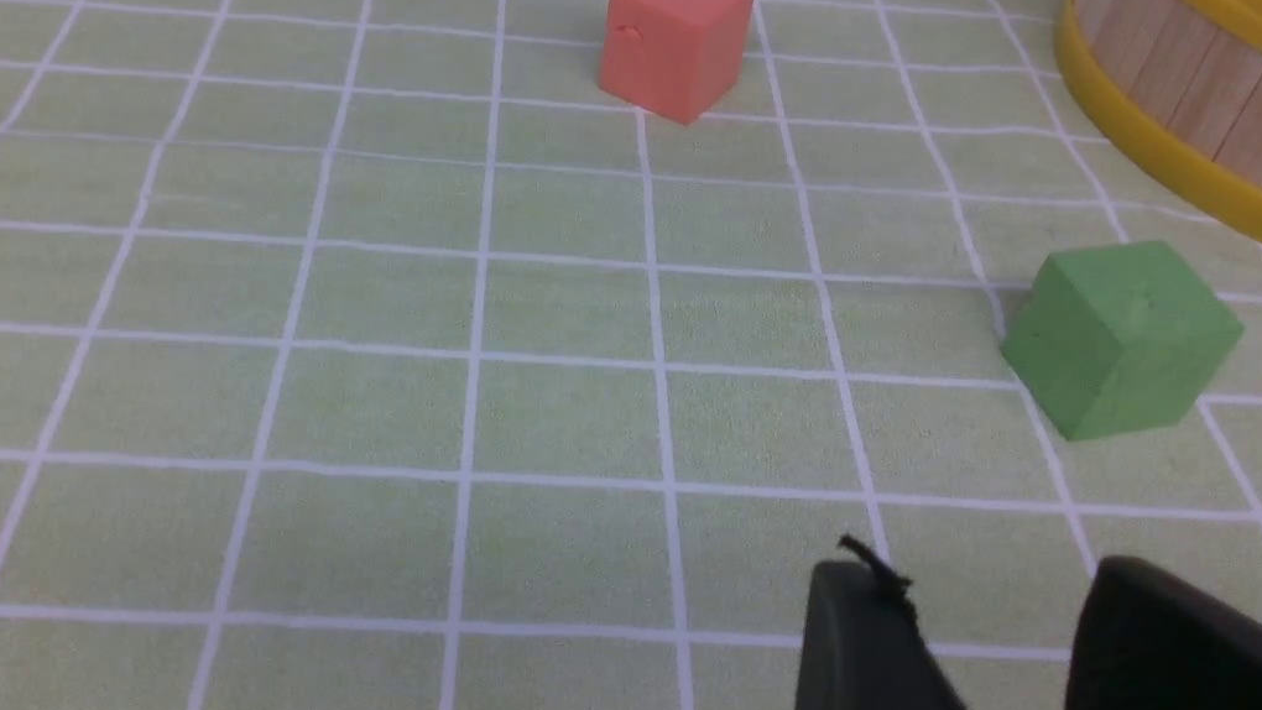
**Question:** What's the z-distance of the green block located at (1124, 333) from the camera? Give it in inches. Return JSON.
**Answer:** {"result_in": 10.3}

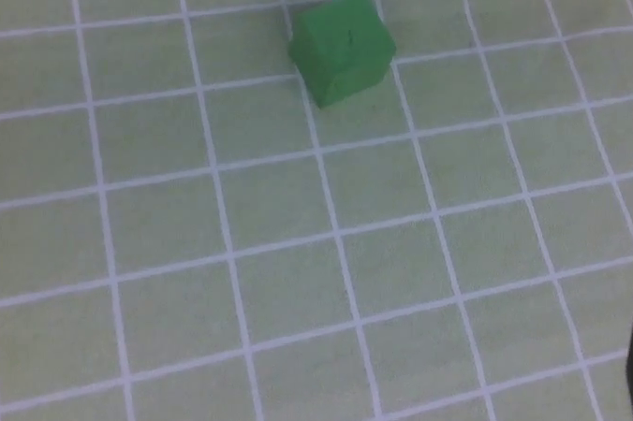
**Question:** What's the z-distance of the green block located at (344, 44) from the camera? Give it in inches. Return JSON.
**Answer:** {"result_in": 15.0}

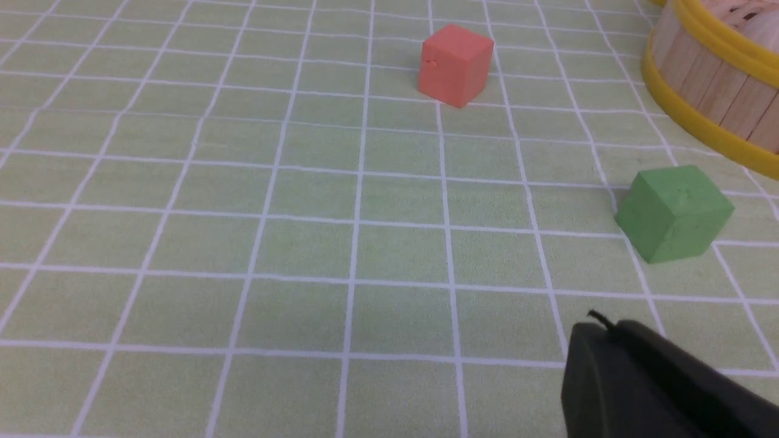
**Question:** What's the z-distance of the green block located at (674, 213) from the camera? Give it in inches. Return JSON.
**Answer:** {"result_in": 10.3}

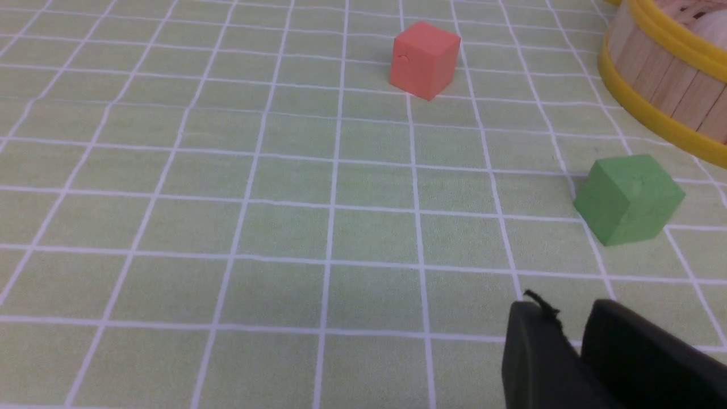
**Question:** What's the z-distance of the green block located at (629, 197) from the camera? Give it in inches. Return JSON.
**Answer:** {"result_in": 10.3}

